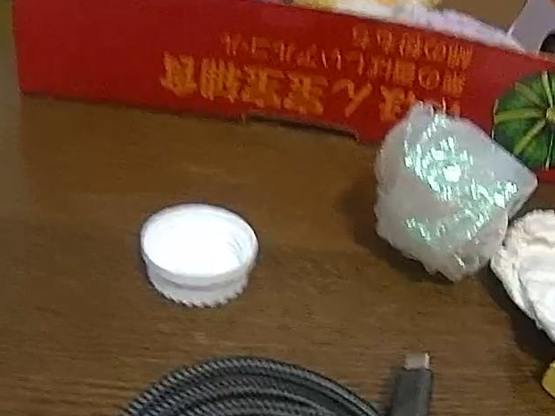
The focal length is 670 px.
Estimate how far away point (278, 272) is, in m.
0.251
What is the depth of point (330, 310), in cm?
23.9
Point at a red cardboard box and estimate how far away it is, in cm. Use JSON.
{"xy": [101, 32], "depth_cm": 30.7}
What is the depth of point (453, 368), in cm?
22.4
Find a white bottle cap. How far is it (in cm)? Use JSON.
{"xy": [199, 249], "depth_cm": 22.9}
